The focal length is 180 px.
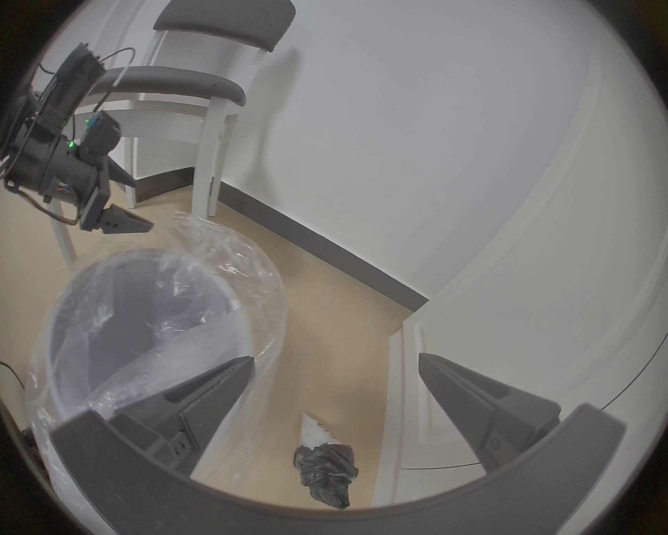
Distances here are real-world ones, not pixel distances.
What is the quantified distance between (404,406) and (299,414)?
0.233 meters

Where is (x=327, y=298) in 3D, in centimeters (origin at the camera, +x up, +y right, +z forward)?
(-10.0, -2.1, 59.1)

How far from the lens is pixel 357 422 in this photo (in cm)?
33.9

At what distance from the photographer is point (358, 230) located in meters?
0.632

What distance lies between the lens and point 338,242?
67.5 centimetres

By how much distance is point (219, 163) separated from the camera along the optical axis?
47.3cm

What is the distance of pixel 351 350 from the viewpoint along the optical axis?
1.588ft

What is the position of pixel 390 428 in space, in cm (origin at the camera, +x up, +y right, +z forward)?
(-37.6, 13.1, 32.3)

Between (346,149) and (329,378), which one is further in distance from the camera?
(346,149)

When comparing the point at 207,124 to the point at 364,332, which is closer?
the point at 207,124

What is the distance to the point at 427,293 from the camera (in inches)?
27.41

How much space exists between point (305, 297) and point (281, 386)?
0.270 m

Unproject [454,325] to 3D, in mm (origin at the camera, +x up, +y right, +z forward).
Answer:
(-124, 259, 334)

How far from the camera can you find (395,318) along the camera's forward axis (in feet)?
2.208

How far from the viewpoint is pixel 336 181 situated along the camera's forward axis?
0.559 meters

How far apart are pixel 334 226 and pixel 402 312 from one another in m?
0.450

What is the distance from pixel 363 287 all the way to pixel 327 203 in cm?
35.6

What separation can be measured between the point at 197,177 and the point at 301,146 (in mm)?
417

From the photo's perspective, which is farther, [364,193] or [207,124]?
[364,193]

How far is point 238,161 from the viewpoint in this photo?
1.917ft

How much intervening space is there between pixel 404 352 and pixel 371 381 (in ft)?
0.394
